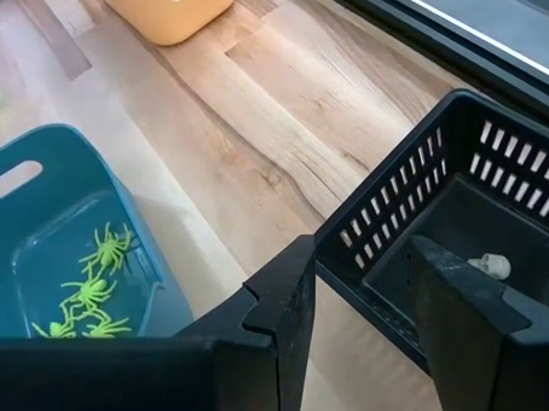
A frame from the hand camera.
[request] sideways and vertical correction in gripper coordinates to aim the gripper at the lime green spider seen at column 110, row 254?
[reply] 14.3 cm left, 6.2 cm down
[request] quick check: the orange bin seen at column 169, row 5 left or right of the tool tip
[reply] Left
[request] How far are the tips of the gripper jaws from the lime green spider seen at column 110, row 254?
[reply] 19.1 cm
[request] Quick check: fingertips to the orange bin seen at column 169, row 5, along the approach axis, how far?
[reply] 22.9 cm
